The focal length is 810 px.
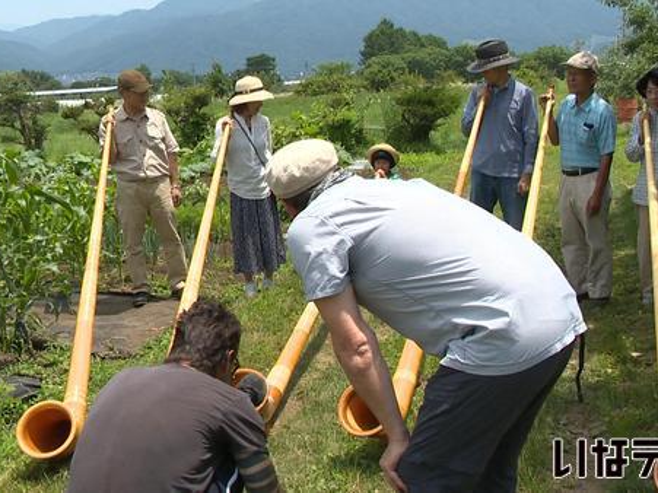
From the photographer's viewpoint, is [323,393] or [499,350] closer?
[499,350]

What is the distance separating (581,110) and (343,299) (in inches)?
140

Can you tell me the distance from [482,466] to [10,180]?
427 centimetres

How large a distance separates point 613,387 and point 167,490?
2830mm

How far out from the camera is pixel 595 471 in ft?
11.3

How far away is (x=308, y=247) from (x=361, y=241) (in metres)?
0.14

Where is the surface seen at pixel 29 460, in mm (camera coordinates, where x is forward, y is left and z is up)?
(3841, 1398, -1000)

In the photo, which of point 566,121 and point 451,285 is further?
point 566,121

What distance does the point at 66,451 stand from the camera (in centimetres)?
370

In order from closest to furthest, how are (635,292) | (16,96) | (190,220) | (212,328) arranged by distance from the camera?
(212,328) → (635,292) → (190,220) → (16,96)

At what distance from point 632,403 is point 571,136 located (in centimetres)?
195

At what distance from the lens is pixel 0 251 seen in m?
5.11

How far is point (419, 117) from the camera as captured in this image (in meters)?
15.7

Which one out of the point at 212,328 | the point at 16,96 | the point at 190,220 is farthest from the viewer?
the point at 16,96

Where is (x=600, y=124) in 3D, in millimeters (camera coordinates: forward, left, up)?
(5105, -1718, 772)

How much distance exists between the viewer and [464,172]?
17.7 feet

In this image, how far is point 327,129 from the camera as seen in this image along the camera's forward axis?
1334 cm

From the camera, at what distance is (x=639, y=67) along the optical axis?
49.9 feet

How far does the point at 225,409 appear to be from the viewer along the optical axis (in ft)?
7.55

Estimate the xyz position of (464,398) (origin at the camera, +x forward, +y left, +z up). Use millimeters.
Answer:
(2183, -366, -411)

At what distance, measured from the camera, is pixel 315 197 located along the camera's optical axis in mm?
2324

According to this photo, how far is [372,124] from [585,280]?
45.4 ft

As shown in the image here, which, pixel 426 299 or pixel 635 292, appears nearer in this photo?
pixel 426 299
